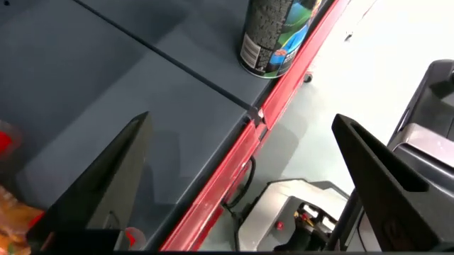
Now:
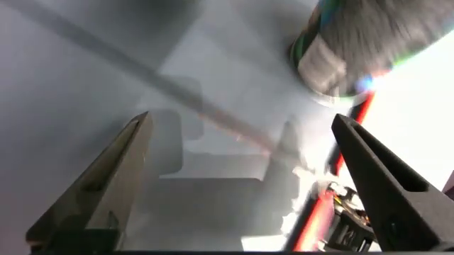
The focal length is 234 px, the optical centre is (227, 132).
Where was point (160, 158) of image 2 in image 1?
[149, 102]
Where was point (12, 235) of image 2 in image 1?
[48, 137]
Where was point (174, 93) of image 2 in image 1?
[163, 67]
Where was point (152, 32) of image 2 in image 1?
[153, 32]
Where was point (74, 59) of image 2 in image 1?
[102, 43]
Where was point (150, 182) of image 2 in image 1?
[141, 114]
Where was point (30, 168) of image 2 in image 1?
[65, 101]
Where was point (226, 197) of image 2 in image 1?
[189, 127]
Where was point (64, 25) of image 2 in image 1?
[98, 24]
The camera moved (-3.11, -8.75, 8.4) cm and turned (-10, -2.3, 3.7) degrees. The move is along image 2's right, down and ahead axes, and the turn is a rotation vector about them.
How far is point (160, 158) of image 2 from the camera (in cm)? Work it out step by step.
In image 1: (149, 102)
Lens distortion: small
Corrected for the turn = (149, 102) rotated by (10, 2.3, -3.7) degrees = (154, 65)
Parallax in y = 65 - 158 = -93 px
Pixels from centre = 65 - 132 = -67 px
Depth = (focal length * move down - pixels from centre * move ahead) / parallax = (234 * (-8.75) - (-67) * 8.4) / (-93) = (-2047.5 - (-562.8)) / (-93) = -1484.7 / (-93) = 16.0 cm
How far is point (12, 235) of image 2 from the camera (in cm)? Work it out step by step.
In image 1: (48, 137)
Lens distortion: small
Corrected for the turn = (48, 137) rotated by (10, 2.3, -3.7) degrees = (61, 107)
Parallax in y = 107 - 235 = -128 px
Pixels from centre = 107 - 132 = -25 px
Depth = (focal length * move down - pixels from centre * move ahead) / parallax = (234 * (-8.75) - (-25) * 8.4) / (-128) = (-2047.5 - (-210)) / (-128) = -1837.5 / (-128) = 14.4 cm
